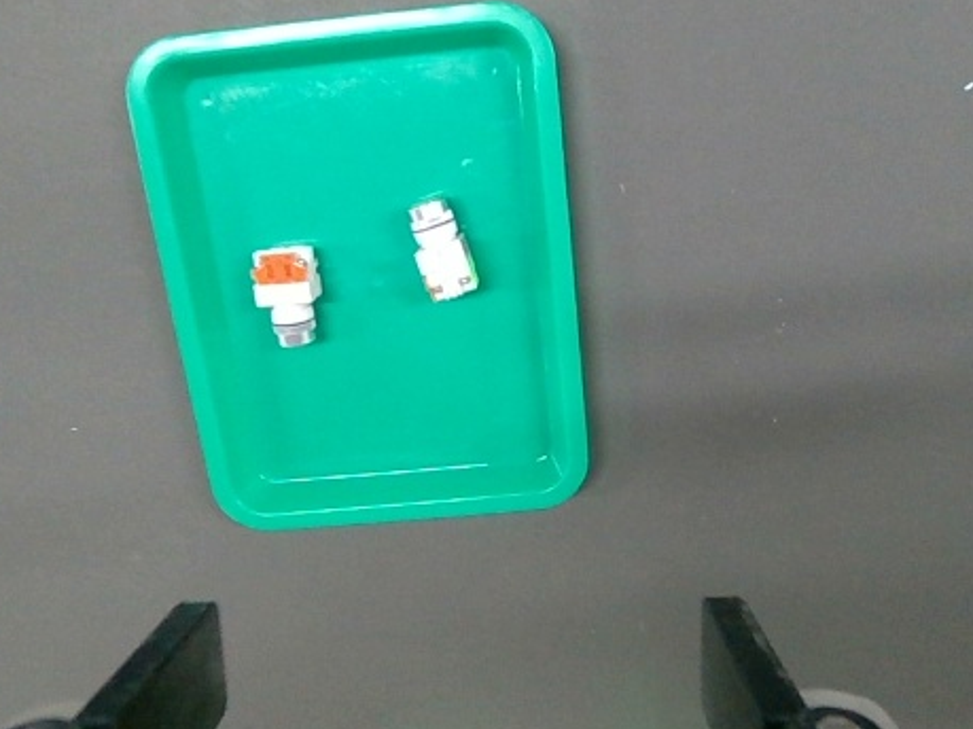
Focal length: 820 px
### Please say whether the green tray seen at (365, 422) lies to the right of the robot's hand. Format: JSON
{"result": false}

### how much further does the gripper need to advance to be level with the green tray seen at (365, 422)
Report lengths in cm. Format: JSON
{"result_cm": 41.9}

